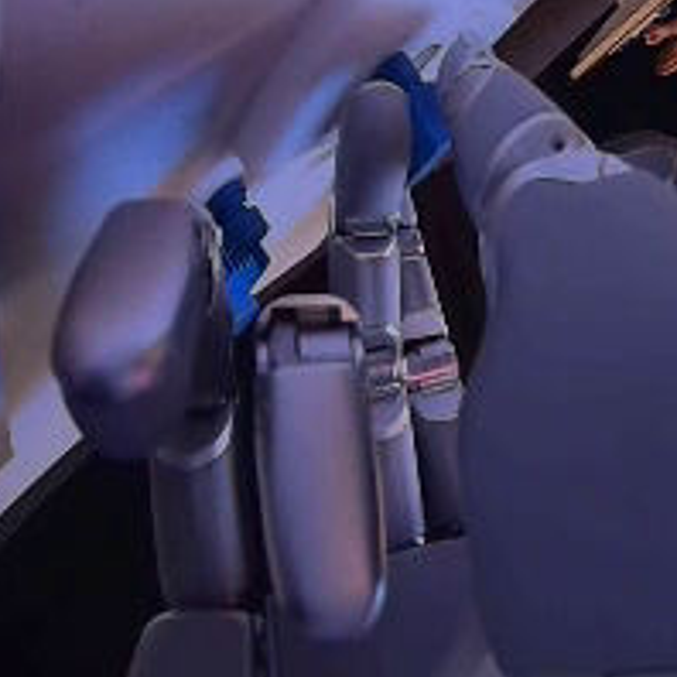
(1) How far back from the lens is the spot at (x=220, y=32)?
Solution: Looks like 7.6 centimetres.
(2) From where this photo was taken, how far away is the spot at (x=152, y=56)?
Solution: The spot at (x=152, y=56) sits about 6.8 centimetres away.
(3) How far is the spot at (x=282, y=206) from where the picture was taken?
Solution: Maybe 19.5 centimetres.
